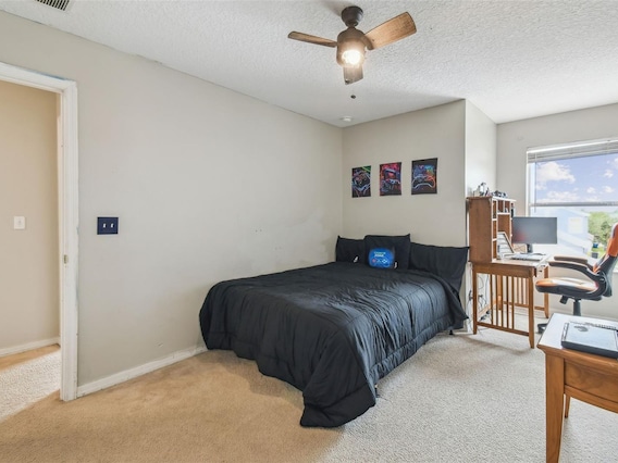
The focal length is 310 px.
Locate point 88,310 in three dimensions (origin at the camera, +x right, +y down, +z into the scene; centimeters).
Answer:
(-158, 57, 227)

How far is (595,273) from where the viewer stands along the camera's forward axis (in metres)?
2.84

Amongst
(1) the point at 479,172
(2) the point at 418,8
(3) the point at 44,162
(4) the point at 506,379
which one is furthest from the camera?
(1) the point at 479,172

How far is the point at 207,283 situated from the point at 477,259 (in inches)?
109

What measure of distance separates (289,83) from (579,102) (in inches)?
129

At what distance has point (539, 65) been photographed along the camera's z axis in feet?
8.32

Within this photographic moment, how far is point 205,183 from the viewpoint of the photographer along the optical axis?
2.93 metres

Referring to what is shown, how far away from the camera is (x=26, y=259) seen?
2981 millimetres

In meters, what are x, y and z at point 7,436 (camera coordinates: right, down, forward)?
(-1.72, 1.17, 1.82)

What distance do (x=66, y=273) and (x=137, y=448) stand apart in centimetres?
125

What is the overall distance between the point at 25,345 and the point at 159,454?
2.30 meters

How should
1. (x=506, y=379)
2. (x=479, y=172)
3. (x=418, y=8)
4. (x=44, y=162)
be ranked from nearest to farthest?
1. (x=418, y=8)
2. (x=506, y=379)
3. (x=44, y=162)
4. (x=479, y=172)

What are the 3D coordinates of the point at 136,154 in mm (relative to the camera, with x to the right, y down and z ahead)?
(-1364, -608, 2495)

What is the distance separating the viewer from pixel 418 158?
3.64 metres

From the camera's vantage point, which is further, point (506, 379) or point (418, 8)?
point (506, 379)

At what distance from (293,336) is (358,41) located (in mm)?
1925

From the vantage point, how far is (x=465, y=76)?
9.03ft

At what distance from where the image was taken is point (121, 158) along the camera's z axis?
7.93ft

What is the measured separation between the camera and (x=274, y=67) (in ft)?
8.64

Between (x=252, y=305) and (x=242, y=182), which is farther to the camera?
(x=242, y=182)

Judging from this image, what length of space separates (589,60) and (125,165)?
12.5 feet

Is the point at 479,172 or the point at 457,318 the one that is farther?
the point at 479,172

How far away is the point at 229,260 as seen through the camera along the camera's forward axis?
3.11 metres
